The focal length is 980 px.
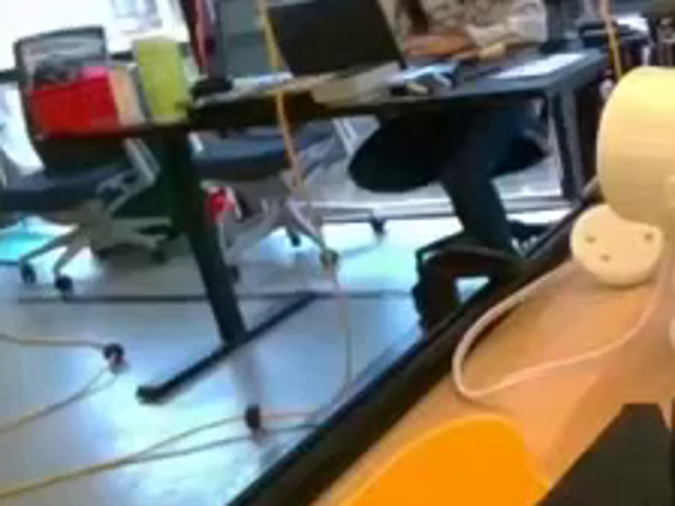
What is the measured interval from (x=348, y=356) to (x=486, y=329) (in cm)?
237.6

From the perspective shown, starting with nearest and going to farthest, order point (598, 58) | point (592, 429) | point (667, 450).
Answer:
point (667, 450)
point (592, 429)
point (598, 58)

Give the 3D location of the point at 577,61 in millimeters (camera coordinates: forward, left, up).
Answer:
(2250, -561, 452)

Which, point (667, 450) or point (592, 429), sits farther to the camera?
point (592, 429)

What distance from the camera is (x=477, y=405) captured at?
1.823 ft

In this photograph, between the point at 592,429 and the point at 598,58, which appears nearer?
the point at 592,429

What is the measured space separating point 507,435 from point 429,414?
0.21 m

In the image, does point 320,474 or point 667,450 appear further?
point 320,474

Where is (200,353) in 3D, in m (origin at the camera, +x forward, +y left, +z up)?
(3.344, 0.417, -0.329)

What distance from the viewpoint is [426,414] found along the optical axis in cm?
56.4

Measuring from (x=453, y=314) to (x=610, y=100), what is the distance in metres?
0.19

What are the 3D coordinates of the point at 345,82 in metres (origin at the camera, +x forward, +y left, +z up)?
(2.425, -0.030, 0.408)

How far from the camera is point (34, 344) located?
12.521 feet

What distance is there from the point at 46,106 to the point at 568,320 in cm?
232.1

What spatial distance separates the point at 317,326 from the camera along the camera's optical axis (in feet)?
10.99

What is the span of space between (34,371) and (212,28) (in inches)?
56.73

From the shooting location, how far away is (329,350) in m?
3.11

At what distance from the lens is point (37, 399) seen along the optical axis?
10.874 feet

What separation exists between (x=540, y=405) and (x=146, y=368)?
2900 mm

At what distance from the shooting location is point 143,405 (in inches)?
120.16

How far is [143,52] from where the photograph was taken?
260.2cm

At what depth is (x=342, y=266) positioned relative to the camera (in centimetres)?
392.7

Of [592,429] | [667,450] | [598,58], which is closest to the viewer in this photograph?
[667,450]
